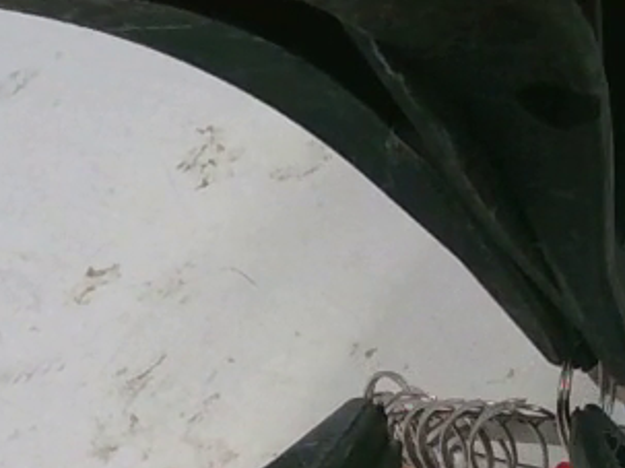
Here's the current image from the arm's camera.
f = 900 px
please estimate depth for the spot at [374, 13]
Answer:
79 mm
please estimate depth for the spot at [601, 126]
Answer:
94 mm
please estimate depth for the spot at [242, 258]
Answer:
354 mm
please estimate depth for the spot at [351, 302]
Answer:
319 mm
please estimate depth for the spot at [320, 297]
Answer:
326 mm
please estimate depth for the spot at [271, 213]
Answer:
364 mm
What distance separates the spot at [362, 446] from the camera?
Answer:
121 mm
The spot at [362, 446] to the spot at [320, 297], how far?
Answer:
204 mm
